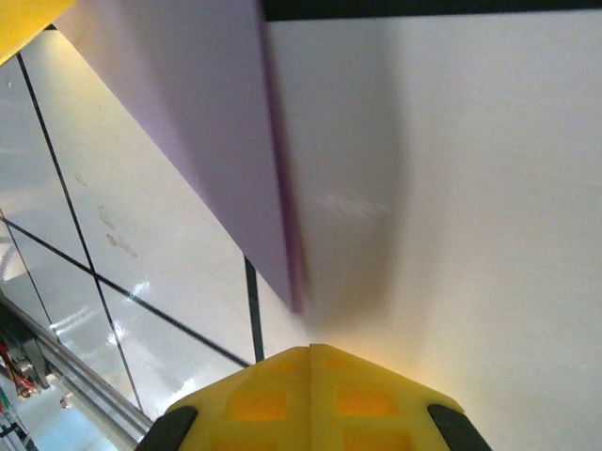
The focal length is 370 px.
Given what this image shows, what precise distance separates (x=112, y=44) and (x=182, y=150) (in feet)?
0.106

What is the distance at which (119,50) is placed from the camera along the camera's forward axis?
0.306 feet

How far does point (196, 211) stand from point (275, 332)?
4.0cm

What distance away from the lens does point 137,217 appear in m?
0.123

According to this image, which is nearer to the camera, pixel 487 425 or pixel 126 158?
pixel 487 425

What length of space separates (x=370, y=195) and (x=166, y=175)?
0.202 feet

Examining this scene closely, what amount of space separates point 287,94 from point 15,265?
0.268 meters

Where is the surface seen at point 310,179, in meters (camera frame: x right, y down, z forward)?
(0.002, -0.010, 0.075)

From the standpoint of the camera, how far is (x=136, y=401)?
214 millimetres

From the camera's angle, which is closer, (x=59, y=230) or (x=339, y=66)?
(x=339, y=66)

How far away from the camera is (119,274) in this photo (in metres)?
0.151

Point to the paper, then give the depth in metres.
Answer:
[273, 235], 0.088 metres

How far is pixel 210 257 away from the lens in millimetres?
108

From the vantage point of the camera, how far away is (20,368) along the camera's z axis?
33.0cm

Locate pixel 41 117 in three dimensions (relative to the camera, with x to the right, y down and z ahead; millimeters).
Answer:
(-95, -41, 135)

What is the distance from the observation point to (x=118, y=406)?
0.240m

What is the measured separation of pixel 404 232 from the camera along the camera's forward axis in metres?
0.067

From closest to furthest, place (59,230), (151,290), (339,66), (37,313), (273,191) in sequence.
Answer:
(339,66) → (273,191) → (151,290) → (59,230) → (37,313)
